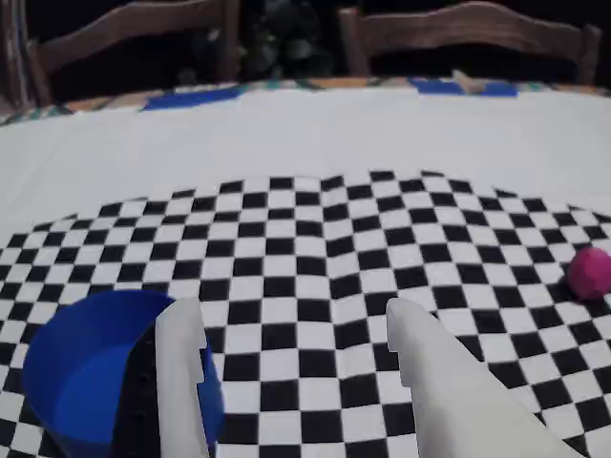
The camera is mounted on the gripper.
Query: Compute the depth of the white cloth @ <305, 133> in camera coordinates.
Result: Its depth is about 19.3in.
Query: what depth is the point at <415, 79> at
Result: It's 24.0in away.
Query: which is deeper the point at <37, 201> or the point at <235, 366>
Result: the point at <37, 201>
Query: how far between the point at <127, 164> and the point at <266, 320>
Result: Best guess: 9.8in.
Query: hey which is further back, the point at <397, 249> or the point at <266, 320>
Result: My answer is the point at <397, 249>.
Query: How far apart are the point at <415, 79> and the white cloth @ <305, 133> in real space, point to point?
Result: I'd say 7.6in.
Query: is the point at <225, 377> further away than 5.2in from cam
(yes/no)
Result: yes
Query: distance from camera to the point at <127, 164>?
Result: Approximately 17.7in.
